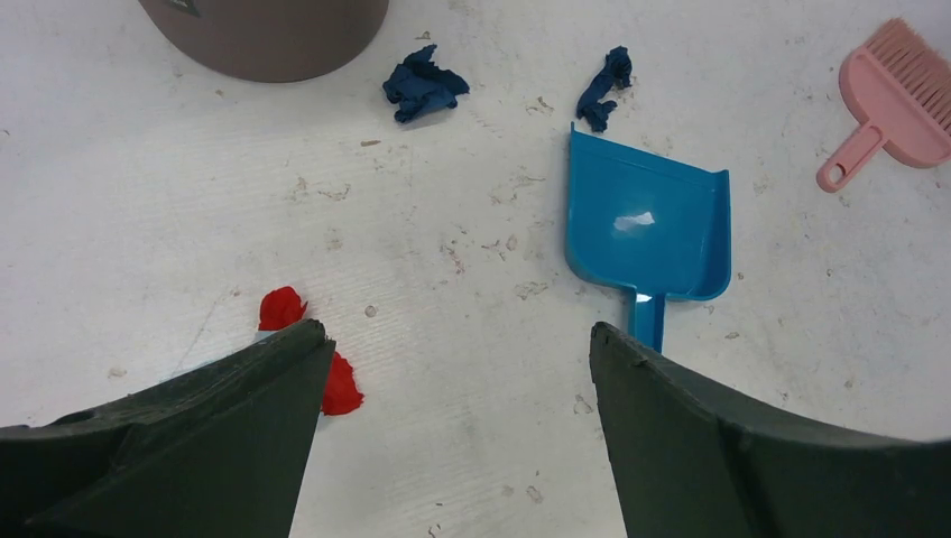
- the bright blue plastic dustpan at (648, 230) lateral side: right
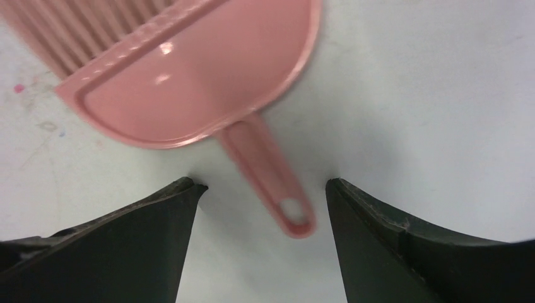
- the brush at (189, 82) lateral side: left
